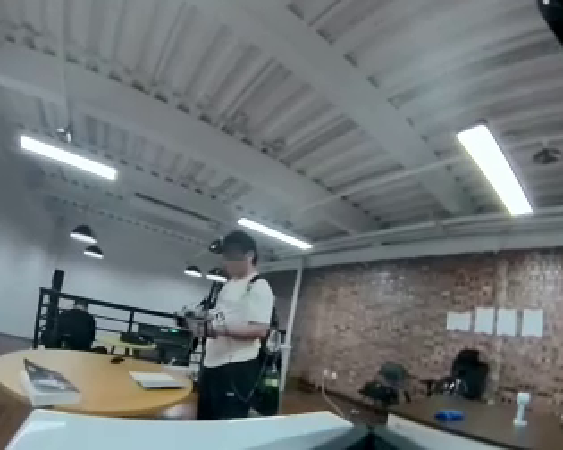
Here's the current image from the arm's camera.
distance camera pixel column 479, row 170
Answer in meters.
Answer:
2.235 m
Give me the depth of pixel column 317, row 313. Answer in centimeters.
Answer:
452.6 cm
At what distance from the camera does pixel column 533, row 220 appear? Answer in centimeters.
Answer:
192.1 cm
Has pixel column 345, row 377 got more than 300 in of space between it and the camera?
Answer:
no
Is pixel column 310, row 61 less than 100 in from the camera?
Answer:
yes
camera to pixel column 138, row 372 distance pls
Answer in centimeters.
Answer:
128.6 cm
